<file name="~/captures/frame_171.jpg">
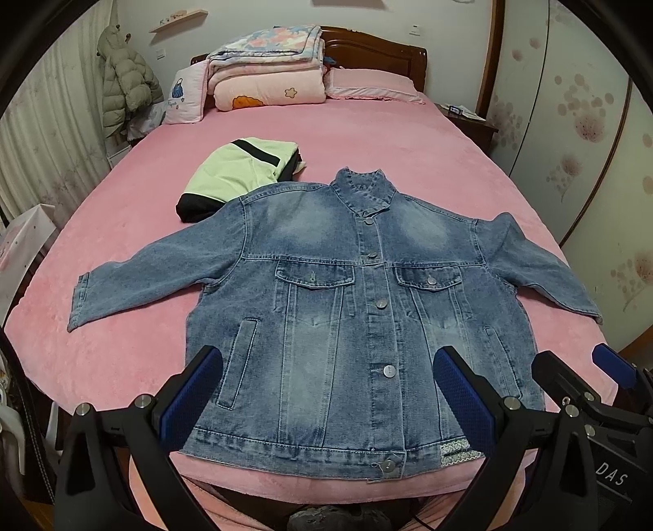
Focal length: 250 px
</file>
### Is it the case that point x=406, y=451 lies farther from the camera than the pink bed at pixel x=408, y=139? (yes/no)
no

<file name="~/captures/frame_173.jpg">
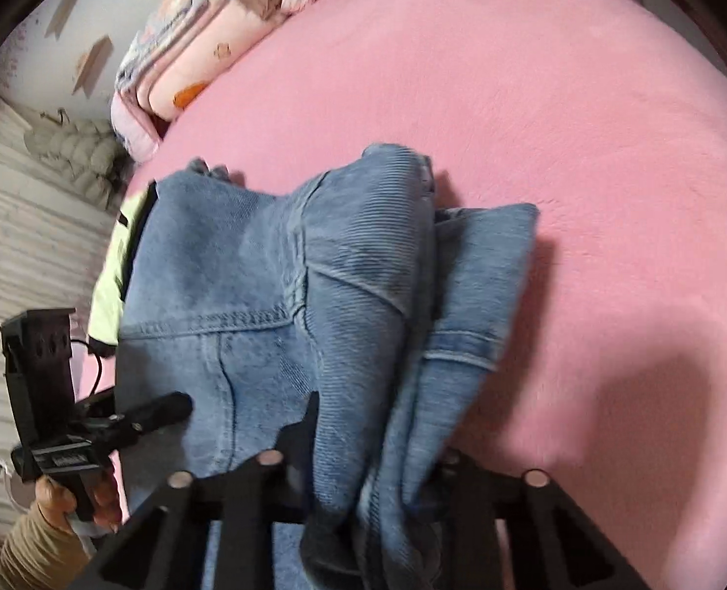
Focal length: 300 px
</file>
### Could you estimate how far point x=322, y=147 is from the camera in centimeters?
21.9 cm

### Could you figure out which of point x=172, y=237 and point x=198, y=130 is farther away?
point x=198, y=130

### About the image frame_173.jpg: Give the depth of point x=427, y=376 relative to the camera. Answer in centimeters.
8.2 cm

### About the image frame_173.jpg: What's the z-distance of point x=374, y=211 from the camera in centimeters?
8.8 cm

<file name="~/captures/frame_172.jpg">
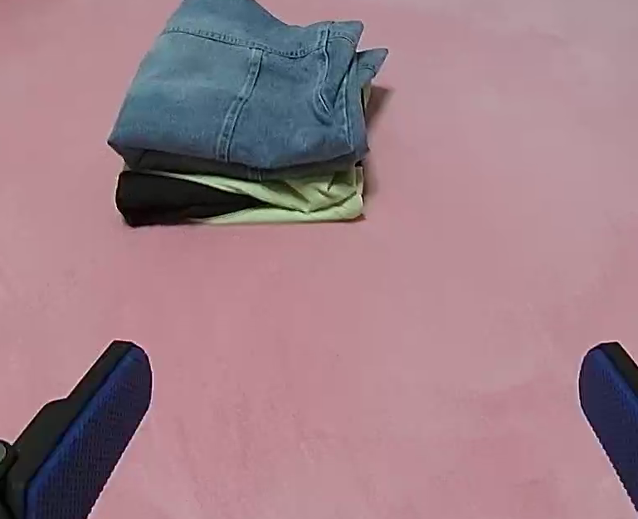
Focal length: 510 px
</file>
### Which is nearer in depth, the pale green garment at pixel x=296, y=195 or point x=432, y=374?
point x=432, y=374

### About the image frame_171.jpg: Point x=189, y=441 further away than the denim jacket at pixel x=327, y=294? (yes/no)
no

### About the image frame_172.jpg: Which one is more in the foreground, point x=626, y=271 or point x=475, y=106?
point x=626, y=271

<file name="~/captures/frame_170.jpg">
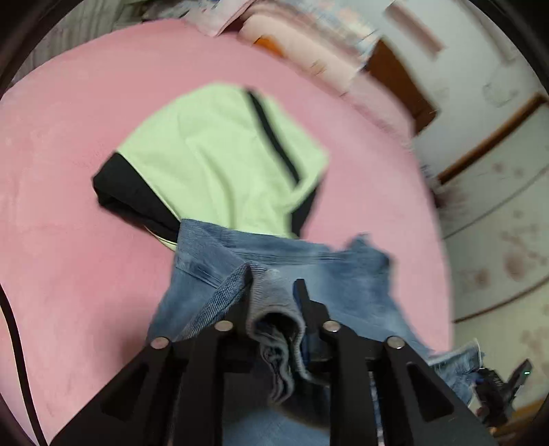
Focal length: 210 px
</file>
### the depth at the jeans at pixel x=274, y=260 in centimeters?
24.9 cm

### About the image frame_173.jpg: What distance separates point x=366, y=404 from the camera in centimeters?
7.6 cm

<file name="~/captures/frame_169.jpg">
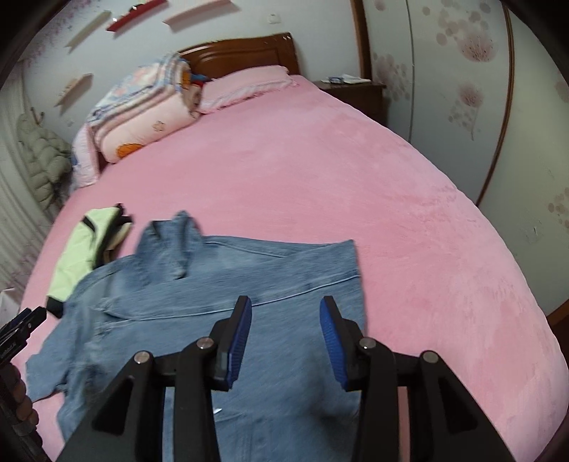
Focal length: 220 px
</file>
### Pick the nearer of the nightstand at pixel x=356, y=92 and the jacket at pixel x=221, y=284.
the jacket

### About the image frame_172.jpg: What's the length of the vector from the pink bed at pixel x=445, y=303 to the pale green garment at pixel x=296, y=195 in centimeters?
18.9 cm

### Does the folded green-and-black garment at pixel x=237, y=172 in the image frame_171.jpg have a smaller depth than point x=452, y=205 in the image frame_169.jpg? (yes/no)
no

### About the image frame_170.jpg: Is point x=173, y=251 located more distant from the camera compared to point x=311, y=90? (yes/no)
no

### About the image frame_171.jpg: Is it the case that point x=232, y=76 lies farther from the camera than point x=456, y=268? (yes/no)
yes

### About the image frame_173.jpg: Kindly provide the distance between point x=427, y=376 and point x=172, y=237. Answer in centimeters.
17.7 cm

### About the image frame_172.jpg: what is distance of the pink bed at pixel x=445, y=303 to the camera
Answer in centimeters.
46.6 cm

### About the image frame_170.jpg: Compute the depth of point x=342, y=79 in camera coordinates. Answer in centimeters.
79.7 cm

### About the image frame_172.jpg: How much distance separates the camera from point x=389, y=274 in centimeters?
49.2 cm

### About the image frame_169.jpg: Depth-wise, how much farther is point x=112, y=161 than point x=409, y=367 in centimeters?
88.7 cm

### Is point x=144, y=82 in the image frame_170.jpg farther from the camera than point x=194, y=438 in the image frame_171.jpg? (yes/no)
yes

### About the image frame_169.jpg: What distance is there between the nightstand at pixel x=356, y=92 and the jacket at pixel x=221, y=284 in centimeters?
151.3 cm

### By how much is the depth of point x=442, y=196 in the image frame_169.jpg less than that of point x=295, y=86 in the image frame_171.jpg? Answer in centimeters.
73.2 cm

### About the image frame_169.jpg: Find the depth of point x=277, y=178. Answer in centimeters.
44.9 cm

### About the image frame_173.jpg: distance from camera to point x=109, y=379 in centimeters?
41.5 cm

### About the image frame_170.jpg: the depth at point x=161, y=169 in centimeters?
20.7 cm

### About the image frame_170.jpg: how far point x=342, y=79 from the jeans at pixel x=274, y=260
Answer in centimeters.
101.3 cm

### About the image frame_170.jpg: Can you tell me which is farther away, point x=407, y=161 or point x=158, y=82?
point x=407, y=161

